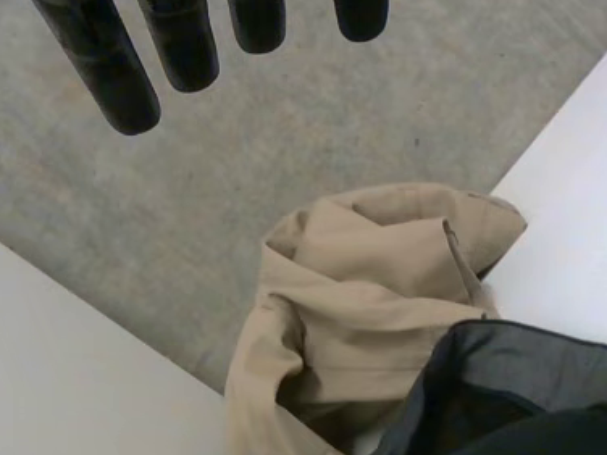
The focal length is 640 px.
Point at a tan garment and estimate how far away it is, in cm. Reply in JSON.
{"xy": [347, 318], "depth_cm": 42.4}
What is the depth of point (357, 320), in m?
0.419
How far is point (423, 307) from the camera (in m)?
0.403
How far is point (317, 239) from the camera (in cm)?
49.6
